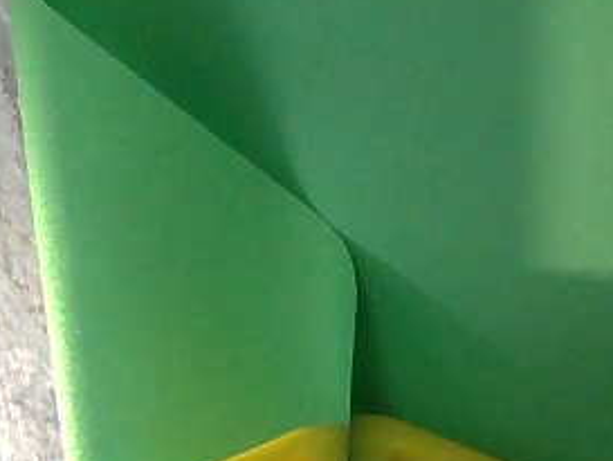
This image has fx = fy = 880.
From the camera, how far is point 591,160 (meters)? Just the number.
0.079

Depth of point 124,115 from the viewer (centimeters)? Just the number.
11.2

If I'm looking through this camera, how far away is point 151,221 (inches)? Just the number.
4.3

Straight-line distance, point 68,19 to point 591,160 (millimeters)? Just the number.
74

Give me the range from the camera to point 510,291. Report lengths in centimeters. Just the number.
8.5

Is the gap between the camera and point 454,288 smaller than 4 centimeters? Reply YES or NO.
NO

